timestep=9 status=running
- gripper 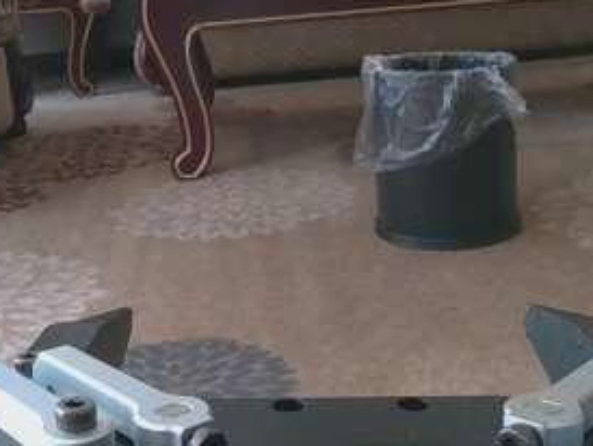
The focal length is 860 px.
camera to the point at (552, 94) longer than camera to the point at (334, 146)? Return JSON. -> {"value": true}
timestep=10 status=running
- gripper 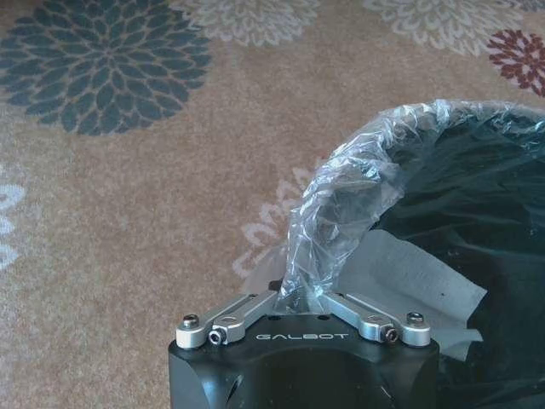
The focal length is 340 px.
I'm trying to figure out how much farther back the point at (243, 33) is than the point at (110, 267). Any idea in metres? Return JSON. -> {"value_m": 0.22}
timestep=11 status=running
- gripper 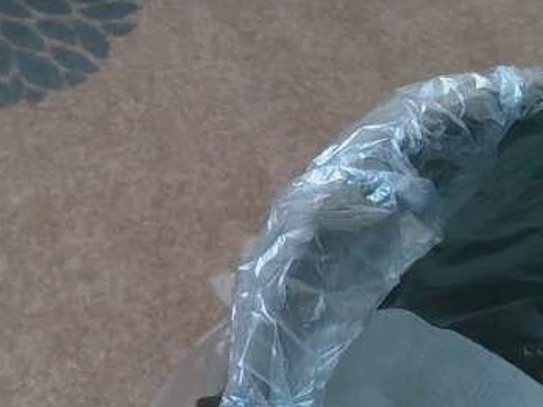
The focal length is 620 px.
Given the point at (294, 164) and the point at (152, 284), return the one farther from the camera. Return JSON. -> {"value": "point at (294, 164)"}
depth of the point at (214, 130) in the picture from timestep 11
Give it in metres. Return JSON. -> {"value_m": 0.60}
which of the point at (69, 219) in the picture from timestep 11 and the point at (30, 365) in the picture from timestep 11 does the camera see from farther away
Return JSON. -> {"value": "point at (69, 219) in the picture from timestep 11"}
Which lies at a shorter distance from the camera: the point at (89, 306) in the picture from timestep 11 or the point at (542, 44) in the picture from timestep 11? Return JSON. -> {"value": "point at (89, 306) in the picture from timestep 11"}
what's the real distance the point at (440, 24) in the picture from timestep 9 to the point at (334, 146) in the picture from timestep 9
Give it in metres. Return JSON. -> {"value_m": 1.07}
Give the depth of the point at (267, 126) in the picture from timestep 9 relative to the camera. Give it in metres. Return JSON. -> {"value_m": 2.18}
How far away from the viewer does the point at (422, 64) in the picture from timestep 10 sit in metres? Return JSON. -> {"value_m": 0.72}
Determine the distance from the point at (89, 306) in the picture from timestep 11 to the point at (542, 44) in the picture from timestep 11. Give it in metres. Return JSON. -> {"value_m": 0.59}
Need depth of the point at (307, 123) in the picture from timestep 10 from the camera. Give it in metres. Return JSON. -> {"value_m": 0.62}
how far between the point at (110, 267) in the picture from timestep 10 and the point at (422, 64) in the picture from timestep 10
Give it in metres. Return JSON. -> {"value_m": 0.73}
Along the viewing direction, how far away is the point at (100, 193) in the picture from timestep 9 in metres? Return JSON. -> {"value_m": 1.67}
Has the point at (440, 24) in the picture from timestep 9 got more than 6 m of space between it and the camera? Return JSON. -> {"value": false}
